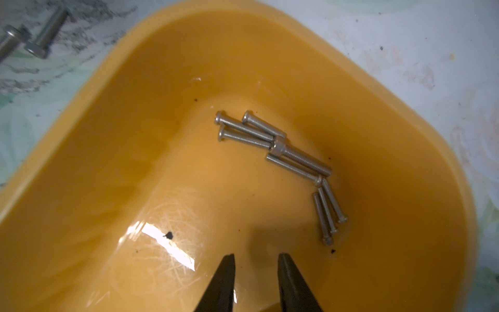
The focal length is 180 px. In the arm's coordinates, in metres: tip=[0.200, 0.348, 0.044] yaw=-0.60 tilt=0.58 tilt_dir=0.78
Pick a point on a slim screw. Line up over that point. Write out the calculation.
Slim screw: at (221, 118)
Going straight down, the gripper lands at: (248, 243)
Gap right in the picture ≈ -0.021 m
Gap up in the picture ≈ 0.081 m
Picture right, in the arm's axes = (cos(yaw), sin(yaw)) = (cos(-0.60), sin(-0.60)) = (0.825, -0.565)
Picture up, in the arm's axes = (-sin(yaw), cos(yaw)) = (0.565, 0.825)
Move = gap right × picture right + gap up × picture up = -0.021 × (0.825, -0.565) + 0.081 × (0.565, 0.825) = (0.028, 0.079) m
Target = tip + move = (0.200, 0.348) + (0.028, 0.079) = (0.228, 0.427) m
Distance to move = √(0.028² + 0.079²) = 0.084 m
Lined up already (within 0.02 m)? 0.084 ≥ 0.02, so no
